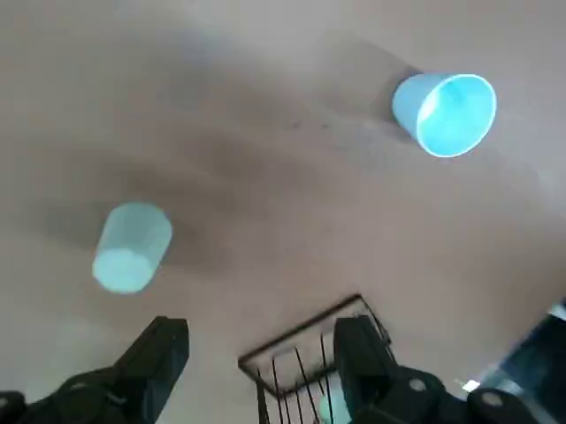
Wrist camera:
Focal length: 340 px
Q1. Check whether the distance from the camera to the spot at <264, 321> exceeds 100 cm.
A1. Nope

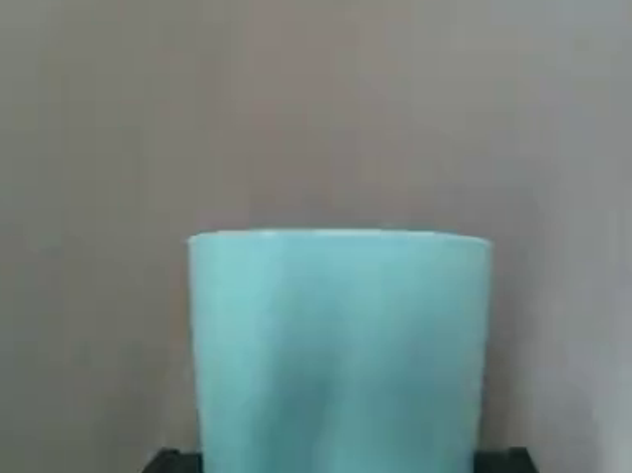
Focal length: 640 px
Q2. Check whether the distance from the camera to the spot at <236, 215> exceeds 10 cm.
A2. Yep

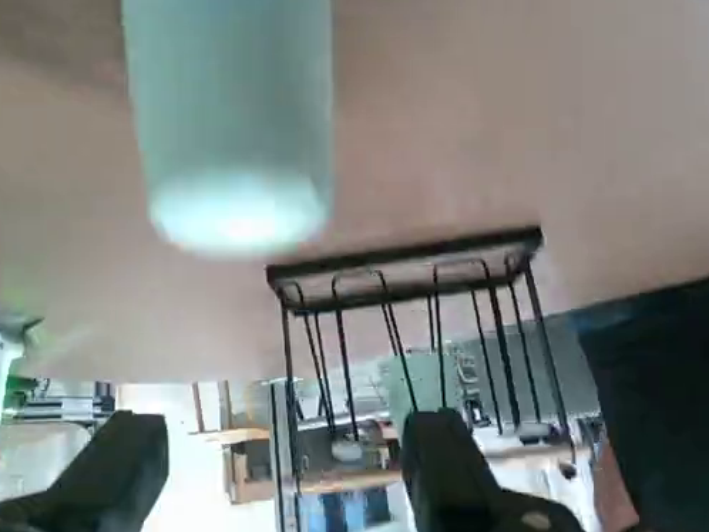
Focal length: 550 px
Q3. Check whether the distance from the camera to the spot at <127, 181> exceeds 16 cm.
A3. Yep

